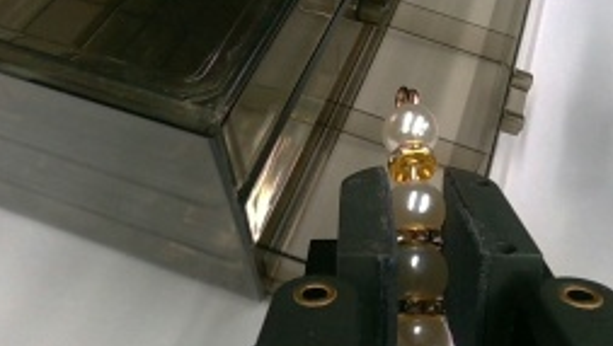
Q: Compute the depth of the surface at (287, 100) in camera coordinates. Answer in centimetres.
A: 15.1 cm
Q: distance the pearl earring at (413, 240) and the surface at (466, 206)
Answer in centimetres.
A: 1.3 cm
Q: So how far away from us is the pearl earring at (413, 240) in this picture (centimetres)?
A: 9.7 cm
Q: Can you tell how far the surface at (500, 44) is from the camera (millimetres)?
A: 259 mm
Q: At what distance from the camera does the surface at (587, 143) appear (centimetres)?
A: 22.8 cm
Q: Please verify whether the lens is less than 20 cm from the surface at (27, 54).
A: Yes
